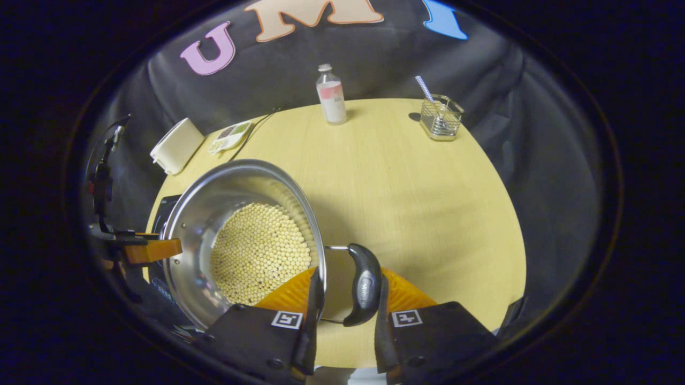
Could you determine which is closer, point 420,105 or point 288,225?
point 288,225

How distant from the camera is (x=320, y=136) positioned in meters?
0.419

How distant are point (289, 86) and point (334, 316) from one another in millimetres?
717

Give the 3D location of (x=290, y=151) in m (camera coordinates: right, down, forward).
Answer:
(-0.130, -0.130, 0.399)

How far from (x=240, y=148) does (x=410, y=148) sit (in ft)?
1.568

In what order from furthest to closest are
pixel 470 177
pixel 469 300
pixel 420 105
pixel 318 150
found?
pixel 420 105, pixel 318 150, pixel 470 177, pixel 469 300

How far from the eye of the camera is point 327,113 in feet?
1.323

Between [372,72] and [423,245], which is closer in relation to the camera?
[423,245]

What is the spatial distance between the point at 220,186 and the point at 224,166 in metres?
0.038

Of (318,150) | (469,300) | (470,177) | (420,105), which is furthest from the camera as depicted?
(420,105)

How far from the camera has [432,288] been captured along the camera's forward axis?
20.0 centimetres

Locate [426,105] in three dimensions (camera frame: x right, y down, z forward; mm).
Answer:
(209, -264, 340)

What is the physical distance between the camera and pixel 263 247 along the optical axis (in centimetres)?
19.9

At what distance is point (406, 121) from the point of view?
0.422m

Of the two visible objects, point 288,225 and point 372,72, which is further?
point 372,72

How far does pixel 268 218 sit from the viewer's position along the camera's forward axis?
0.215 m

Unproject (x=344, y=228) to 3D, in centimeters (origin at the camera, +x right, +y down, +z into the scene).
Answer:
(0.3, 5.7, 27.5)

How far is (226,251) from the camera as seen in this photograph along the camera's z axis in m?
0.203

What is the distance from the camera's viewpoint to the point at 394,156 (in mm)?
350

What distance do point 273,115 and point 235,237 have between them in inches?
21.05

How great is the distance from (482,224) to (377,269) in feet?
0.880

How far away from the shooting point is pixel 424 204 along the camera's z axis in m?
0.280

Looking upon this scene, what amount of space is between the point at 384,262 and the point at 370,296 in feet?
0.484
